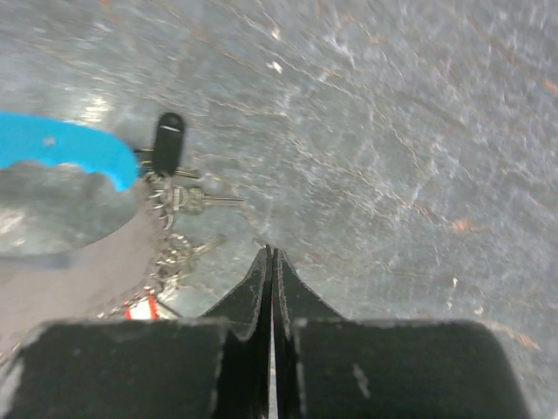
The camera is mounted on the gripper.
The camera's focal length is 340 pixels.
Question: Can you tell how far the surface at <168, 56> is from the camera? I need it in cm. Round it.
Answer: 25 centimeters

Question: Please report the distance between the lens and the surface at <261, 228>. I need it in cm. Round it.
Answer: 28 centimeters

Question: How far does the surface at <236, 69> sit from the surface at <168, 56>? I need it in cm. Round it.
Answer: 5 centimeters

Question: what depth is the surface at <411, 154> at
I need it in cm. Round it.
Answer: 31 centimeters

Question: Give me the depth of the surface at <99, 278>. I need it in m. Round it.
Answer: 0.26 meters

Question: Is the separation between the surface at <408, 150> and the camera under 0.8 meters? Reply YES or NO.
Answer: YES

